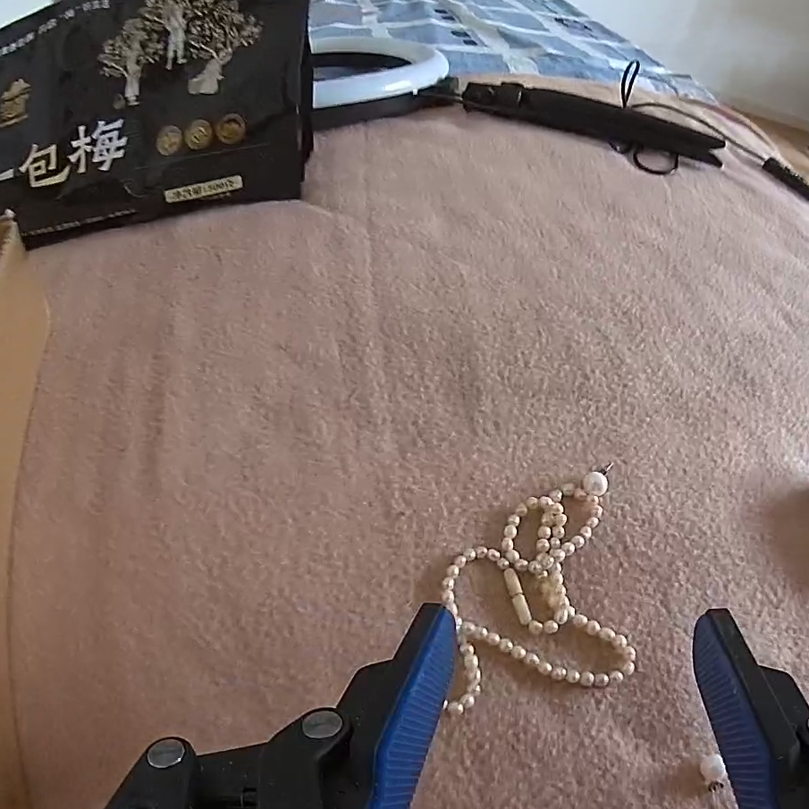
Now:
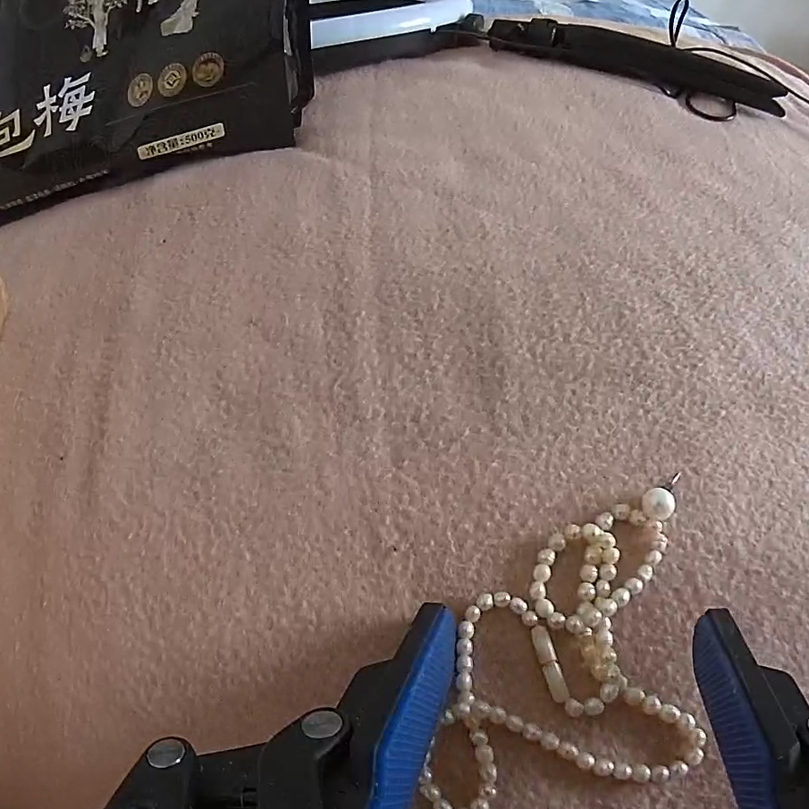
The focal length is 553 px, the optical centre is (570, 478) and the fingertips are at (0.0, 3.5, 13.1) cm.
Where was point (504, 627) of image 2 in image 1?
[484, 570]
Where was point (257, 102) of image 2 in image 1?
[271, 159]
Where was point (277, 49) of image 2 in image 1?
[289, 113]
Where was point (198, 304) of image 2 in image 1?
[234, 331]
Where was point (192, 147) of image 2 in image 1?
[213, 196]
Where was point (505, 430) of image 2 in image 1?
[481, 432]
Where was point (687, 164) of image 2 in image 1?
[630, 217]
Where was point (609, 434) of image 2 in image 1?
[559, 435]
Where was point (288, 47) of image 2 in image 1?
[297, 111]
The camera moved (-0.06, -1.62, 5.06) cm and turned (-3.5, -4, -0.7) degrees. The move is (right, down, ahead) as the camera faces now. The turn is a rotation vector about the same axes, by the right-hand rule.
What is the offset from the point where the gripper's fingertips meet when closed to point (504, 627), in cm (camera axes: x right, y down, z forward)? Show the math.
Same point in image 1: (484, 570)
Lens distortion: small
Without the rotation = (484, 570) rotated by (3.5, 4, 0.7) degrees = (523, 534)
Shift in y = 534 − 627 = -93 px
Pixels from centre = 534 − 478 = 56 px
Depth = (focal length × move down − pixels from centre × move ahead) / shift = (553 × (-1.62) − 56 × 5.06) / (-93) = (-895.86 − 283.36) / (-93) = -1179.22 / (-93) = 12.7 cm
Right of the camera ≈ -1.6 cm
Down from the camera ≈ 3.6 cm
From the fingertips = (right, down, depth) − fingertips = (-1.6, 3.6, 12.7) − (0.0, 3.5, 13.1) = (-1.6, 0.1, -0.4) cm
Between the fingers? yes
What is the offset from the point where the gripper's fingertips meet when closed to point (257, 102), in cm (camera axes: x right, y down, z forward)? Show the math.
Same point in image 1: (271, 159)
Lens distortion: too large to triangulate
Depth by eye ≈ 17.5 cm
Right of the camera ≈ -14.1 cm
Down from the camera ≈ -16.9 cm
From the fingertips = (right, down, depth) − fingertips = (-14.1, -16.9, 17.5) − (0.0, 3.5, 13.1) = (-14.1, -20.4, 4.4) cm
Between the fingers? no
